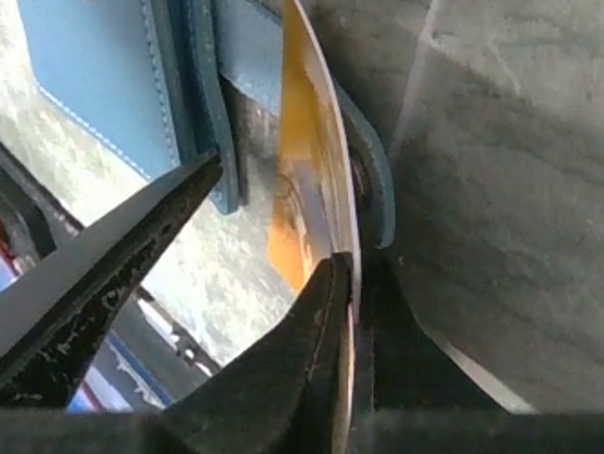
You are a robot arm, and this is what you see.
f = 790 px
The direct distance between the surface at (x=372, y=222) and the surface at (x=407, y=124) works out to 2cm.
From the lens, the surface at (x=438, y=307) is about 14cm away.
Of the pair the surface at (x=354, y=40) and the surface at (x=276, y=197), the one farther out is the surface at (x=276, y=197).
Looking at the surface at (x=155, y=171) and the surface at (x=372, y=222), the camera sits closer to the surface at (x=372, y=222).
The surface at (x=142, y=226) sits 15cm from the camera.
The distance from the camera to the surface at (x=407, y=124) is 12cm.
